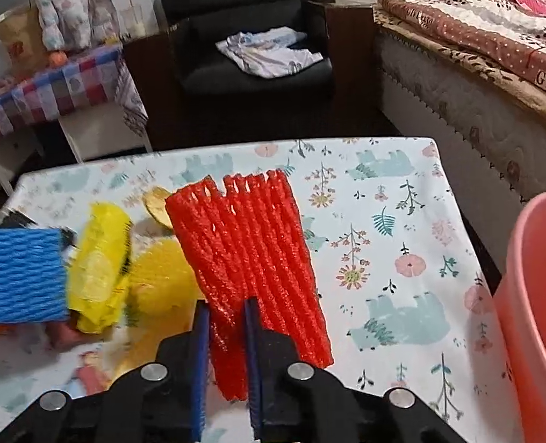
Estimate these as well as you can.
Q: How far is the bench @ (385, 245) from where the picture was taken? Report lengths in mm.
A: Around 236 millimeters.
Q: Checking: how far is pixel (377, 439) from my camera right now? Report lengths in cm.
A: Maybe 6.5 centimeters.
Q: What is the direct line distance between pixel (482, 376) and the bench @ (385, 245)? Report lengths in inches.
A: About 4.7 inches apart.
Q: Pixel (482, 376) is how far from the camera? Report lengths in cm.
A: About 14.6 centimeters from the camera.
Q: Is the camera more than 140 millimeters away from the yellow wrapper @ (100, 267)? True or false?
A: True
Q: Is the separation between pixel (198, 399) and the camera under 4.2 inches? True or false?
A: True
